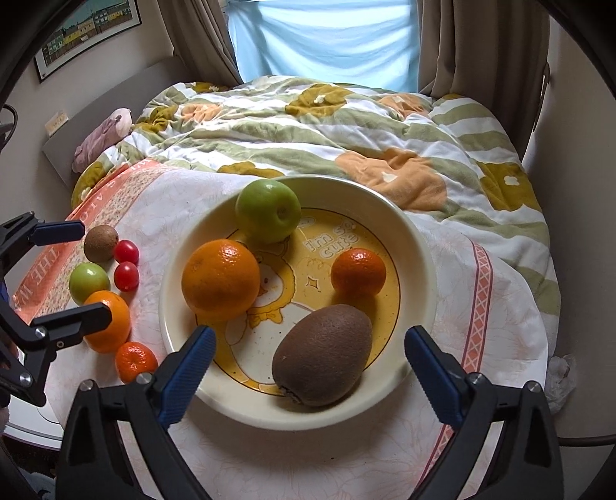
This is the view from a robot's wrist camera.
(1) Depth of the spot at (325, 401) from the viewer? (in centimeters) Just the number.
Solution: 10.9
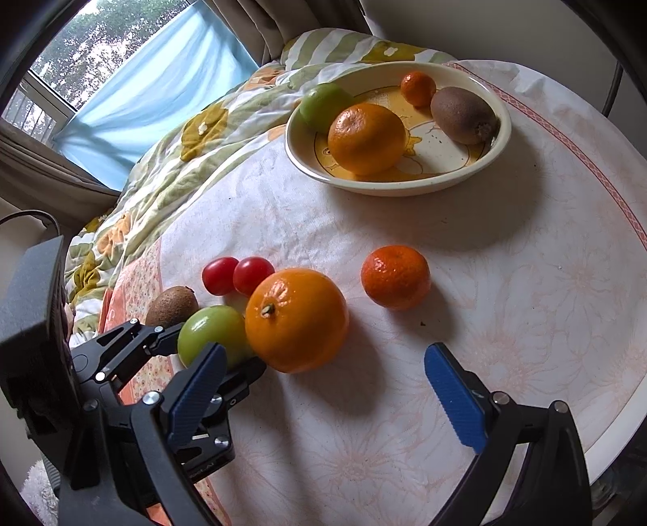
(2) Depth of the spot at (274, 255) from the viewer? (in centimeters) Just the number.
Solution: 19.6
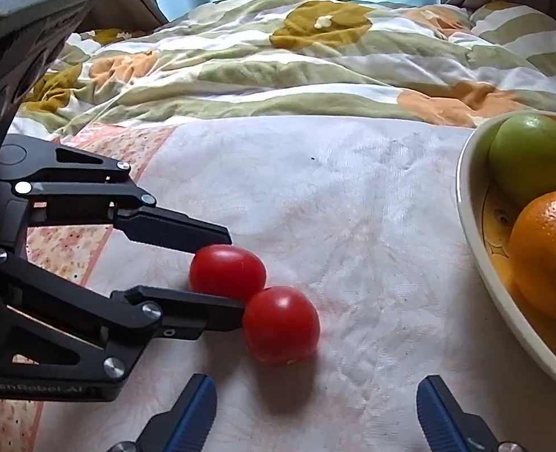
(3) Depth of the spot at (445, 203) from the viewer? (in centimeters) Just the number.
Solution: 17.6
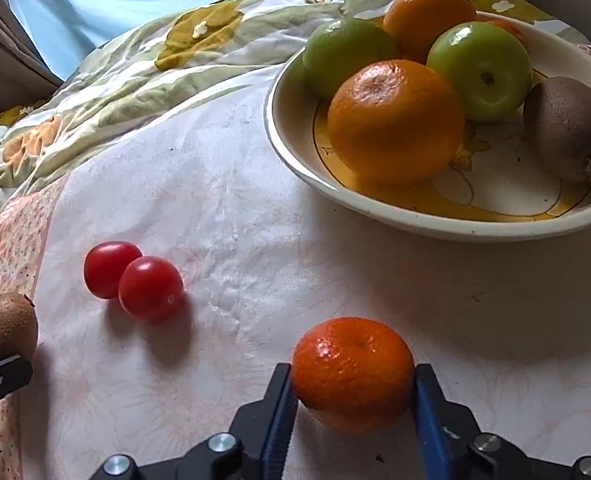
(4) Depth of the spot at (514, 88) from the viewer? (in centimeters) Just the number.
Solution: 13.4
